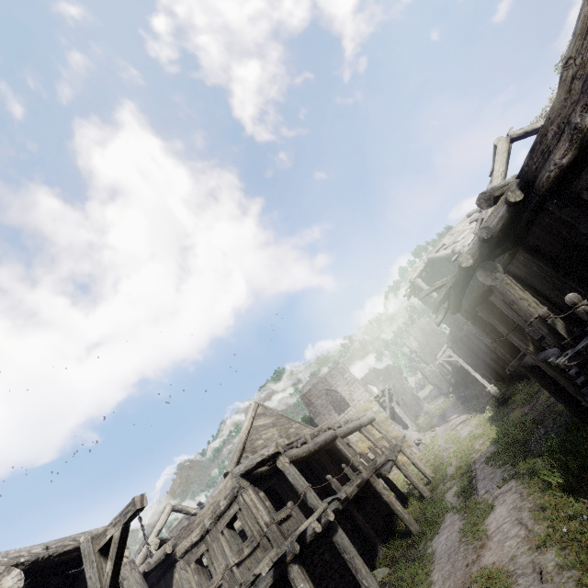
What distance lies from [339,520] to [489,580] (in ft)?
29.0

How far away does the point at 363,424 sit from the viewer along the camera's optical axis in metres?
18.1

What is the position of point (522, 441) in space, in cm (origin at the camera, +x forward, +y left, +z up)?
(1121, -871, -562)

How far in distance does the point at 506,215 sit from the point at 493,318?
303 centimetres

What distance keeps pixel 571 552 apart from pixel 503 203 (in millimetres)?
6740

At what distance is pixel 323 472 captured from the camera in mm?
14531

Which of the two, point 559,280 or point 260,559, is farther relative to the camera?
point 260,559

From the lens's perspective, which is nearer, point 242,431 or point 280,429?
point 242,431

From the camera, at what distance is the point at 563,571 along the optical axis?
4.49m

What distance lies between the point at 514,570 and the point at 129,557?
8431 millimetres

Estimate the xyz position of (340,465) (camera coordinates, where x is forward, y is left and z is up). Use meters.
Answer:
(18.42, -2.91, -10.74)

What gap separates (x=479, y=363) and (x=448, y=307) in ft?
71.8

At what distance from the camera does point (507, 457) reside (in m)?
9.90

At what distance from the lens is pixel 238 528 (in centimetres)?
1819

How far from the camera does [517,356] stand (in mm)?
9750

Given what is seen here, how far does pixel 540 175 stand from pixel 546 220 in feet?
4.88

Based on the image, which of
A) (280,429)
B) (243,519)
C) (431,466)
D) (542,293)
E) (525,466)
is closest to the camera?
(525,466)

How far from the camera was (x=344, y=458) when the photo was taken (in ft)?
58.1

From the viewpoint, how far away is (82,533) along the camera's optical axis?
6.85 m

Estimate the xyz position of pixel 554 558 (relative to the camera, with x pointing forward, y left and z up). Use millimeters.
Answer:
(4895, -4336, -4397)

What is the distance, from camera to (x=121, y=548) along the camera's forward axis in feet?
15.3

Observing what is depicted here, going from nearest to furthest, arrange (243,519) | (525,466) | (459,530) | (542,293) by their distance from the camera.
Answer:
(459,530), (525,466), (542,293), (243,519)

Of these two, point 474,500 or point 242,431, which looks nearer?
point 474,500
